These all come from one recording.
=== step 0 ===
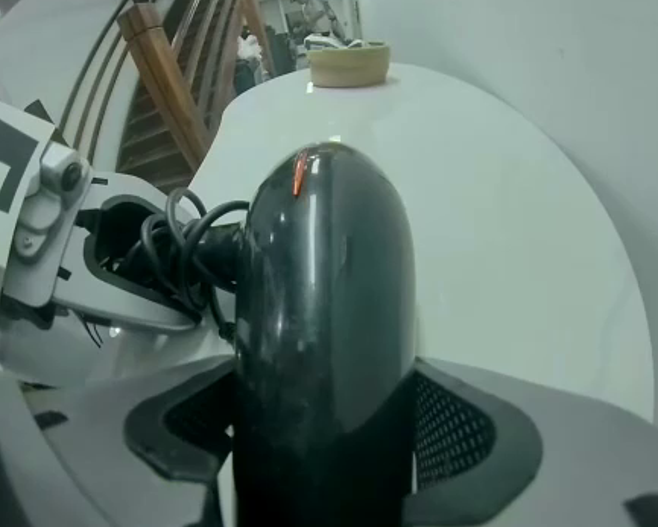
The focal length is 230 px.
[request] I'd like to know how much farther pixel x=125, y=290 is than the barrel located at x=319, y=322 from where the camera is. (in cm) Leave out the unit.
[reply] 3.0
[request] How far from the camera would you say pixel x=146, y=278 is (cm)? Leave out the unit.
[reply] 13.5
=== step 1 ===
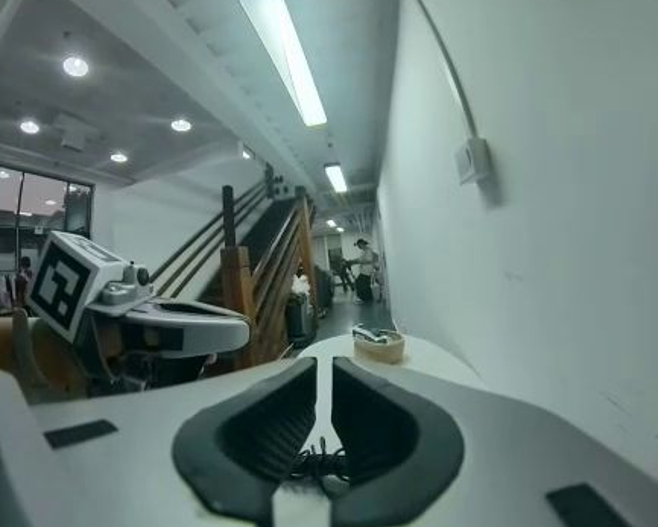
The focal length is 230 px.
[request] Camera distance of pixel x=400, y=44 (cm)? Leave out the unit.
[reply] 79.8
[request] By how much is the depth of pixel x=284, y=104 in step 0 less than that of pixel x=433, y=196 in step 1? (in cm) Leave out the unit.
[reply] 44.4
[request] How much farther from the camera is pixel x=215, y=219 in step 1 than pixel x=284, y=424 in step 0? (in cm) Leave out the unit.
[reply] 320.9
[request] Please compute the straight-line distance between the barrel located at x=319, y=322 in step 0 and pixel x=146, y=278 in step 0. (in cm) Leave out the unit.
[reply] 13.5
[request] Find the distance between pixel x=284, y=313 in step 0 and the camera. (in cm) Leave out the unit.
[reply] 8.3
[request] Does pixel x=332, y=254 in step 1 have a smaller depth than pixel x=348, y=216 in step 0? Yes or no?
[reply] no
